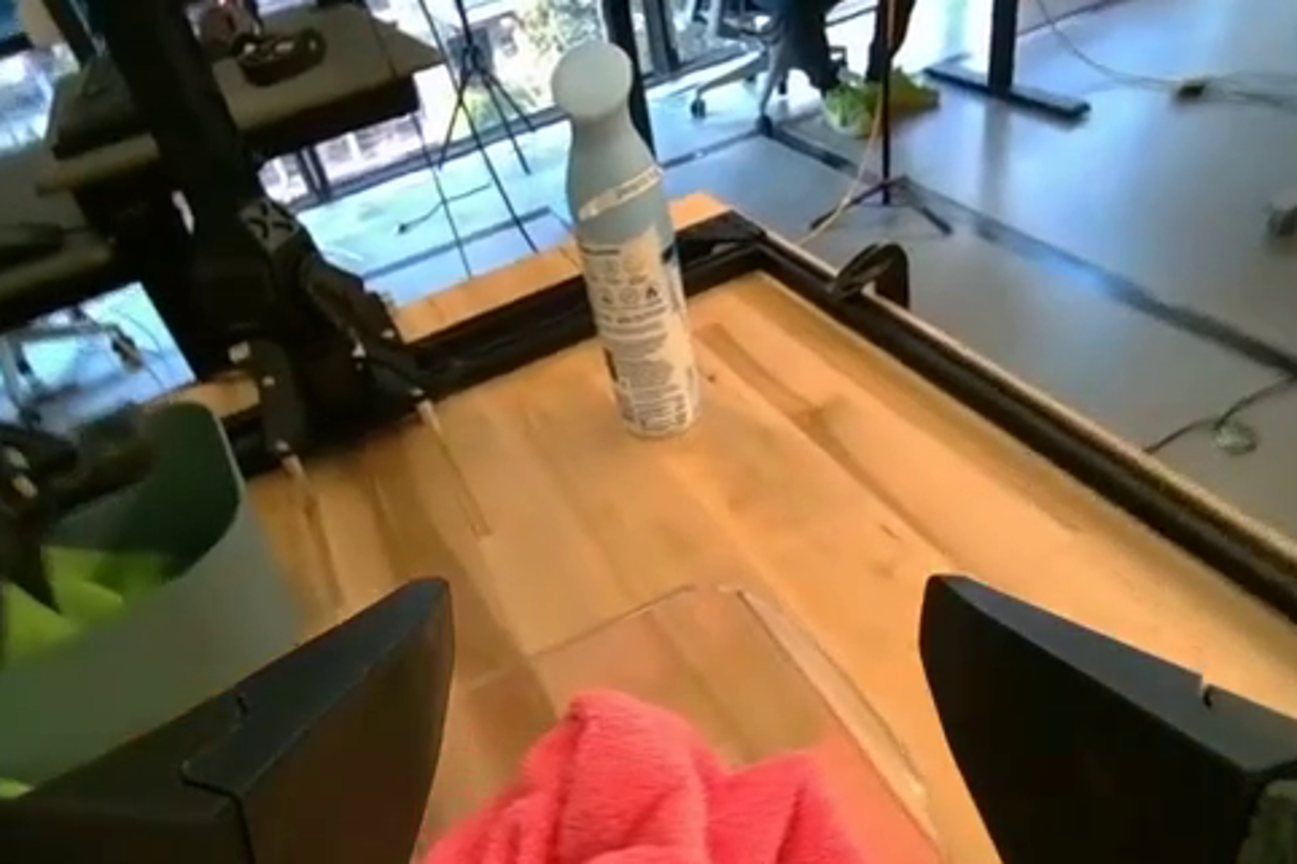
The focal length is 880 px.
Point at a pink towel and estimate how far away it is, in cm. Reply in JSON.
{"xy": [639, 849], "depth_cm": 28.1}
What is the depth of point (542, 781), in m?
0.330
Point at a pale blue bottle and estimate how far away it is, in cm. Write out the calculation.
Pixel: (614, 189)
Edge pixels: (584, 44), (667, 434)
Size in the image = sqrt((667 - 584)^2 + (434 - 44)^2) = 399 px
Physical size ≈ 24.7 cm
Distance from the camera = focal length * physical size / size in the image = 880 * 24.7 / 399 = 54.5 cm
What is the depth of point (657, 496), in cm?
56.0
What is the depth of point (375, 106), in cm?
101.1
